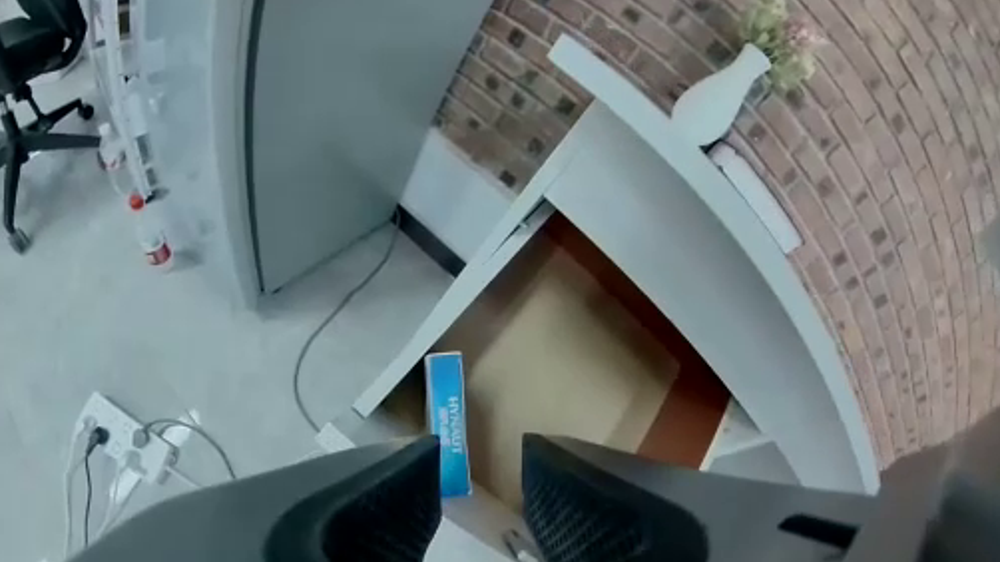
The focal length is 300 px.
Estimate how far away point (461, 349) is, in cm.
32.0
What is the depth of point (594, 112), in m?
0.16
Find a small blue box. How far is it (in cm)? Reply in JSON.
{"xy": [447, 425], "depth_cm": 15.6}
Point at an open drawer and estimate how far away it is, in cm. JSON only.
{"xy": [572, 345], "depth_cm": 35.4}
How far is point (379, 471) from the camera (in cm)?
6.7
